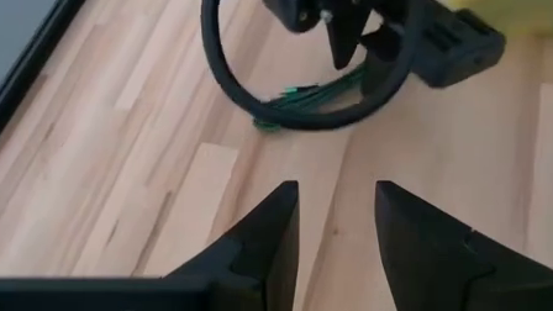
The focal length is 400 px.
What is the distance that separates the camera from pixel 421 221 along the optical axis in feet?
0.254

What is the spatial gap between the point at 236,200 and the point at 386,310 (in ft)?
0.479

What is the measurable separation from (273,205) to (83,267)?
333 millimetres

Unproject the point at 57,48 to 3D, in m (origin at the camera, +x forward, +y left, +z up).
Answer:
(0.501, 0.269, 0.132)

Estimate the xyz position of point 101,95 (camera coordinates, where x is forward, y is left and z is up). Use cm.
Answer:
(44.5, 19.0, 6.6)

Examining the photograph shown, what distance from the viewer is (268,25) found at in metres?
0.412

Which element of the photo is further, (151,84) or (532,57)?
(151,84)

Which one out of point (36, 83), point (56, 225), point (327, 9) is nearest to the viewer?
point (327, 9)

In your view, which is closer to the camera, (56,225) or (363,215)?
(363,215)

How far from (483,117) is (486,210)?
7.5 centimetres

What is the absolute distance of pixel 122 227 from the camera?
36.8 centimetres

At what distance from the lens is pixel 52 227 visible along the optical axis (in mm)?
392

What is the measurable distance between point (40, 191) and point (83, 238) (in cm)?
8.2

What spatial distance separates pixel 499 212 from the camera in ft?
0.904

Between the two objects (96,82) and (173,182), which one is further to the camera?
(96,82)

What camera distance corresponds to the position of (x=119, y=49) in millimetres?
467

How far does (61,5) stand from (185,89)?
0.778 ft

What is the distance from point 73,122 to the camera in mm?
441

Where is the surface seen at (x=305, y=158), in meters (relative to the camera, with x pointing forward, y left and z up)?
(0.339, -0.025, -0.002)

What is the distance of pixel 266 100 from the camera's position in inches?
14.75

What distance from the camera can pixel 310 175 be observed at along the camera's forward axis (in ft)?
1.087

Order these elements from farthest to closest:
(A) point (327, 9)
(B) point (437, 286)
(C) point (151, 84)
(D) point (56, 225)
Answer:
(C) point (151, 84)
(D) point (56, 225)
(A) point (327, 9)
(B) point (437, 286)

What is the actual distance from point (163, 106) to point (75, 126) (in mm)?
104
